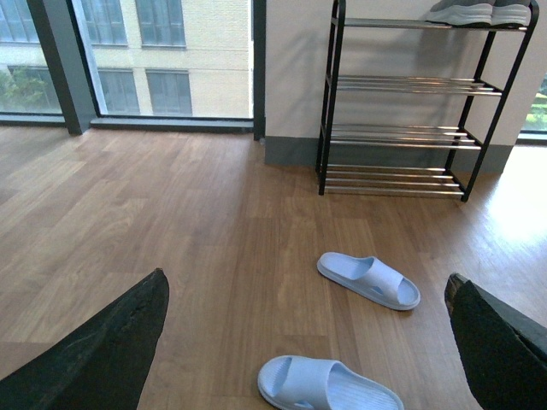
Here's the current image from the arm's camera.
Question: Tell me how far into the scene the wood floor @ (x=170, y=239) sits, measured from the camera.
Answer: Estimated at 95.5cm.

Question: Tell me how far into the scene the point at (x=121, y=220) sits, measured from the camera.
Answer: Estimated at 103.7cm.

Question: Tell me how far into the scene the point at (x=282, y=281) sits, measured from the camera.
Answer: Estimated at 82.1cm.

